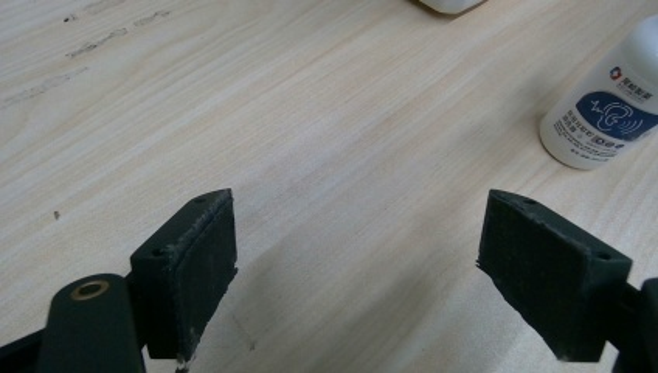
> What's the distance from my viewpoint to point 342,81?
Estimated at 15.6 cm.
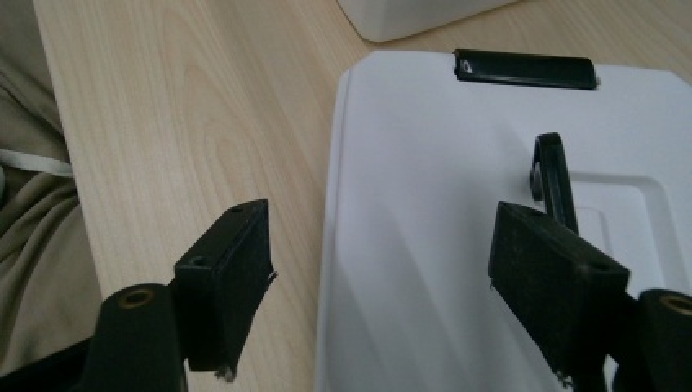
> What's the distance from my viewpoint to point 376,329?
Estimated at 13.2 cm.
